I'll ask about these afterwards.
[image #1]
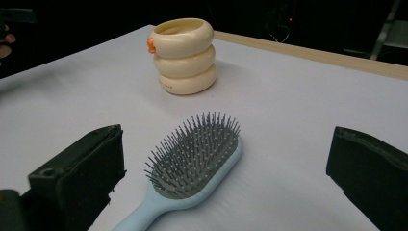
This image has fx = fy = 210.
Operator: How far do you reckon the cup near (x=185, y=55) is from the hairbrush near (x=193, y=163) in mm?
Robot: 165
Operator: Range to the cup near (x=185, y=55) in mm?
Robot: 303
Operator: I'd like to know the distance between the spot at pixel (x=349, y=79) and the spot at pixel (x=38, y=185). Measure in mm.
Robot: 397
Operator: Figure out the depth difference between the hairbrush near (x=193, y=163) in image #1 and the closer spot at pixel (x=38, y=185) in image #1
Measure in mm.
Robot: 154
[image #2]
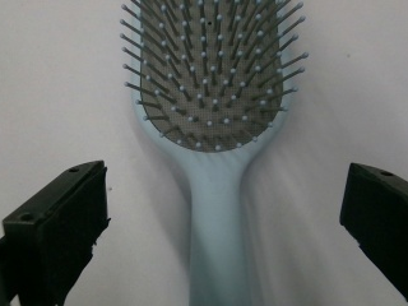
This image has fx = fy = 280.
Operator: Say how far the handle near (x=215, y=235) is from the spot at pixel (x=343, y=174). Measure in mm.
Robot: 78
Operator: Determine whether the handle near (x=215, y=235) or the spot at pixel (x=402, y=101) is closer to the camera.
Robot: handle near (x=215, y=235)
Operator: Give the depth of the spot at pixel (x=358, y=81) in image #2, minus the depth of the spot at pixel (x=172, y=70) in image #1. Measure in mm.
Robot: -178
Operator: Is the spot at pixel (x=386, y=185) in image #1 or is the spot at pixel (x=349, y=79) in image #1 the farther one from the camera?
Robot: spot at pixel (x=349, y=79) in image #1
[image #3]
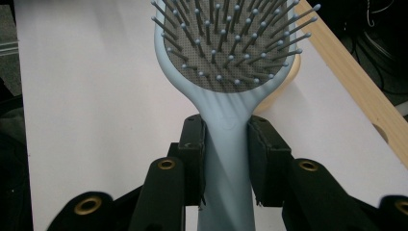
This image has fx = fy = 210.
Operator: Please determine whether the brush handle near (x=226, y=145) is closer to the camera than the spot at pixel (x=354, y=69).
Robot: yep
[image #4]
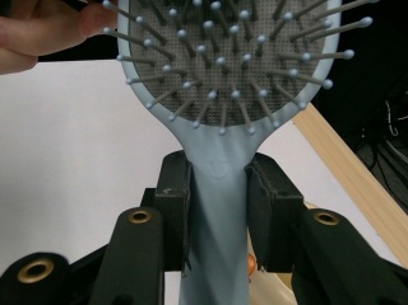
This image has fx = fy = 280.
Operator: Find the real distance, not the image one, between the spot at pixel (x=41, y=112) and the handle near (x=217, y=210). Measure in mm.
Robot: 362
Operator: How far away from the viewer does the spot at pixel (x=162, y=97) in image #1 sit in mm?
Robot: 356
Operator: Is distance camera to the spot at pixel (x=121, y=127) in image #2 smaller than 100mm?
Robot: nope
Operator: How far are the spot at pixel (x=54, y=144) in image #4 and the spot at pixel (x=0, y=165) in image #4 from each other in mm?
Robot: 62
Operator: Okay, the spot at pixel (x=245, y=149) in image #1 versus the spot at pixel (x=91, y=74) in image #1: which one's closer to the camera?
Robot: spot at pixel (x=245, y=149) in image #1
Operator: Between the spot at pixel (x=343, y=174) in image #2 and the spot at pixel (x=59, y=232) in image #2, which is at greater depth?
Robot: spot at pixel (x=343, y=174) in image #2
